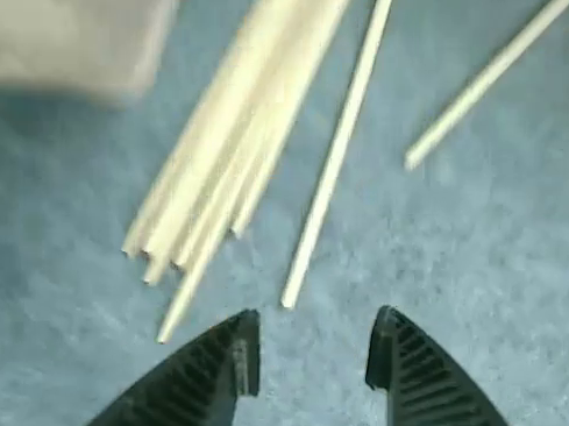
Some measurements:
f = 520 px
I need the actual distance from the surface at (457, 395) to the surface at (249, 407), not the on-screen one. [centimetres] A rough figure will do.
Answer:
Approximately 16cm.
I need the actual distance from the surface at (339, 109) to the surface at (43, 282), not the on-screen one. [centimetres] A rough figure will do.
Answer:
Approximately 14cm.
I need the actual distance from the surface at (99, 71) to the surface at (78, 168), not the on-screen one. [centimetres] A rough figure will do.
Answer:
Approximately 4cm.
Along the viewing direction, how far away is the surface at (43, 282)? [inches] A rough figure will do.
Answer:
Approximately 9in.
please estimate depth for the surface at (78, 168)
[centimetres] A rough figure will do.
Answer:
Approximately 22cm.
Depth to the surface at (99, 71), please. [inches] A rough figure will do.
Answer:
Approximately 8in.
